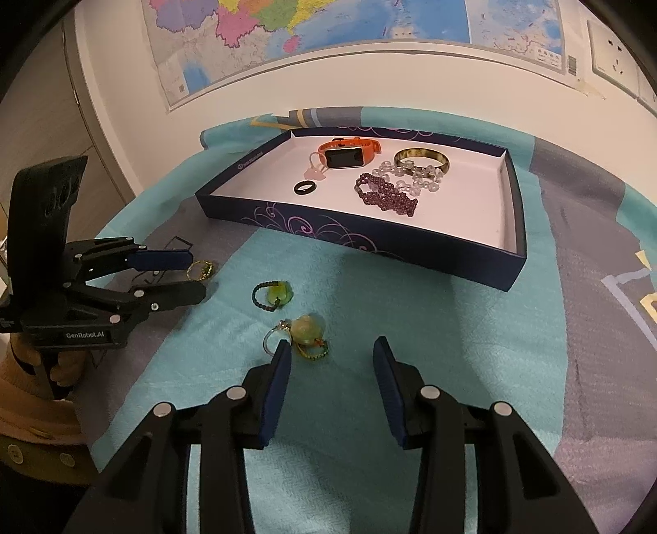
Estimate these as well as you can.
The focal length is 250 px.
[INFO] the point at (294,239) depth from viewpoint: 19.5 cm.
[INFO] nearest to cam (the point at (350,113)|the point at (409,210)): The point at (409,210).
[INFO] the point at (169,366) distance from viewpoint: 13.7 cm.
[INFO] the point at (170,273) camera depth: 20.0 cm.
